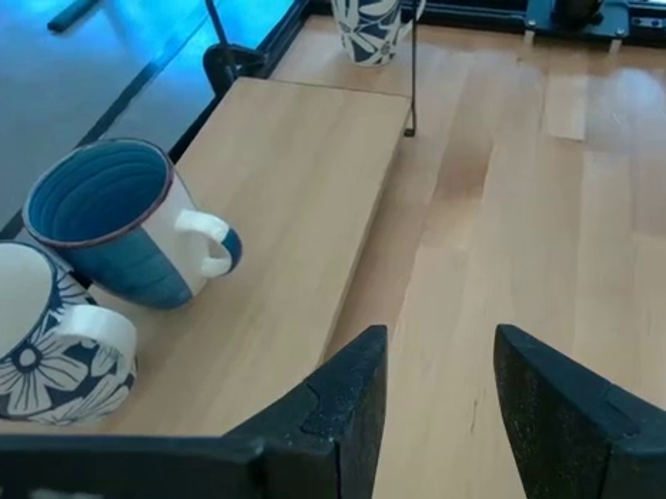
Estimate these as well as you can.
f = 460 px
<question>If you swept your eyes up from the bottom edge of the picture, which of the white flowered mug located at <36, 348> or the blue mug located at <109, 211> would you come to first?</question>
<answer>the white flowered mug</answer>
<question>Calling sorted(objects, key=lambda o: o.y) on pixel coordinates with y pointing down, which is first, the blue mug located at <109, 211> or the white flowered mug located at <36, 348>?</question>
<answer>the blue mug</answer>
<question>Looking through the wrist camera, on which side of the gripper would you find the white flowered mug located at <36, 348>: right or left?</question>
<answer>left</answer>
